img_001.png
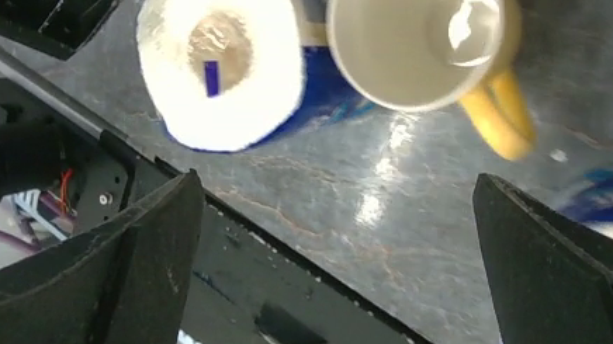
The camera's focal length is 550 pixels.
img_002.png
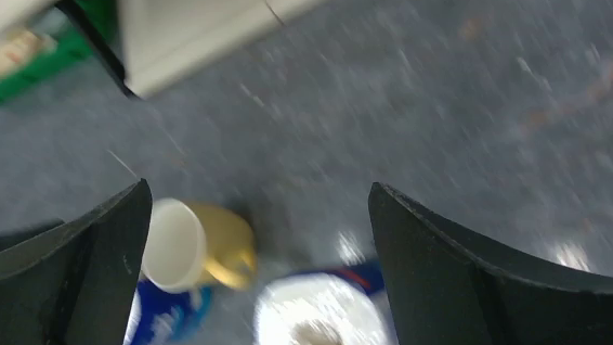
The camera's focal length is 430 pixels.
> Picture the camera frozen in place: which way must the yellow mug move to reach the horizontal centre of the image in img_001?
left
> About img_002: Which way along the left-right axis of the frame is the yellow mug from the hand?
left
